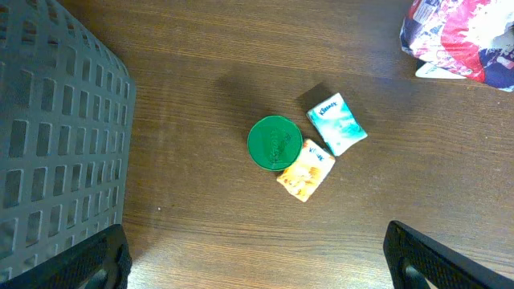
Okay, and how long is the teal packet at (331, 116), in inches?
2.8 inches

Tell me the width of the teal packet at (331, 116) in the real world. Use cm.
5.1 centimetres

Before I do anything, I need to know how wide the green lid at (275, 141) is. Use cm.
6.5 centimetres

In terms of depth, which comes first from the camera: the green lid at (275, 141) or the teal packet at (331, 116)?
the green lid

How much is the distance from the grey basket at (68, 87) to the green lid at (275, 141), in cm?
21.6 centimetres

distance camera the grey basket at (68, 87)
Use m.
0.243 metres

